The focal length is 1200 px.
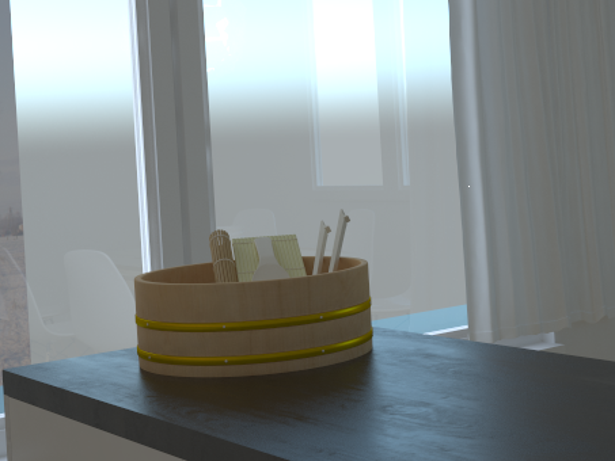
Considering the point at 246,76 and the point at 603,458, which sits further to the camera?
the point at 246,76

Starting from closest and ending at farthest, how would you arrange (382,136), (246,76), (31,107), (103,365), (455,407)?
(455,407) < (103,365) < (31,107) < (246,76) < (382,136)

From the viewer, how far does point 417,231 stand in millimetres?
3914

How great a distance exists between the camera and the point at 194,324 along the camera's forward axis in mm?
1803

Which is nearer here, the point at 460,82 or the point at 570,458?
the point at 570,458

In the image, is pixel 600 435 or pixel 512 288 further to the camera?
pixel 512 288

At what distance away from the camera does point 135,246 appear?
336 cm

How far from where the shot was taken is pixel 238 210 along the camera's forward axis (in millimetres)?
3537

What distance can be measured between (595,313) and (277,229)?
1217mm

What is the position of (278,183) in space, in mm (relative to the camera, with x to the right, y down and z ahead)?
(-84, -141, 3611)

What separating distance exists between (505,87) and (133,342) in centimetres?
145

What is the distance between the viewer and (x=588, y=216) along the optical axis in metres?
4.09

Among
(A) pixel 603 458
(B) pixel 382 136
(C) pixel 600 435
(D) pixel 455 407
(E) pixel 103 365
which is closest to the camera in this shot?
(A) pixel 603 458

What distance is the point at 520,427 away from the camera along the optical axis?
1362 mm

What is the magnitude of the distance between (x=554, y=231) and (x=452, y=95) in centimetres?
57

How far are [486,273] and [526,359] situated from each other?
209 centimetres

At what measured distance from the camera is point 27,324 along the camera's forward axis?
320 centimetres

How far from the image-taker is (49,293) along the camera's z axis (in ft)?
10.6

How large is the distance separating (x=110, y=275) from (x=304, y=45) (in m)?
0.92

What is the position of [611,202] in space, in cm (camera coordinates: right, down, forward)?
(108, -10, 420)

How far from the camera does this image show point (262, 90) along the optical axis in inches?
141

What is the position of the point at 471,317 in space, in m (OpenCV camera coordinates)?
(0.53, 0.28, 3.86)

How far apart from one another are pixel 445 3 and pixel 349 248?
2.96 ft
